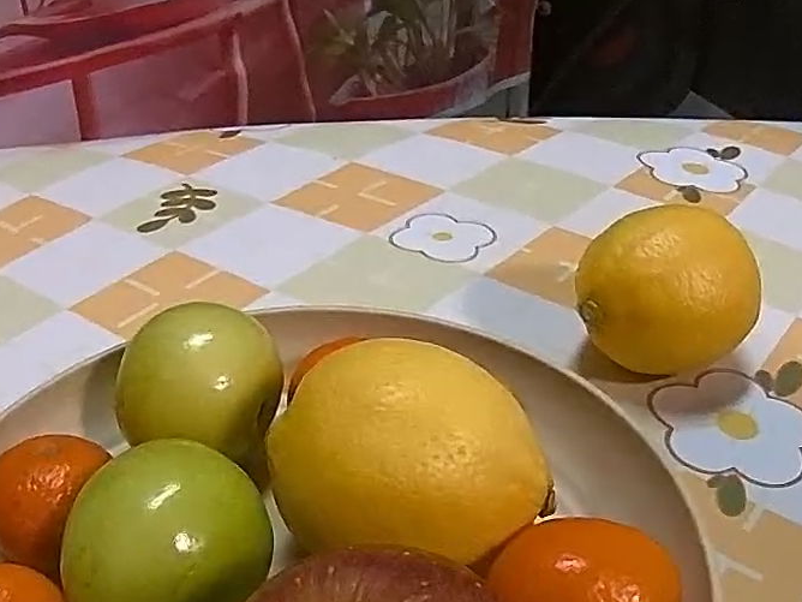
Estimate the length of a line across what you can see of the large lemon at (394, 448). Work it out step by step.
Real size ≈ 6.2 cm
Edges: (267, 437), (547, 462)
Size in the image = √((547 − 267)² + (462 − 437)²) = 281 px
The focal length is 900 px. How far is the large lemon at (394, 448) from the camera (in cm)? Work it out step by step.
Depth = focal length × real size / size in the image = 900 × 6.2 / 281 = 19.9 cm
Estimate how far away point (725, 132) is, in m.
0.452
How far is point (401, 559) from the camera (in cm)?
14.6
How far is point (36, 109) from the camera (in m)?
0.745
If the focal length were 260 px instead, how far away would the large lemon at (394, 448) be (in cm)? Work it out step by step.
Depth = focal length × real size / size in the image = 260 × 6.2 / 281 = 5.7 cm
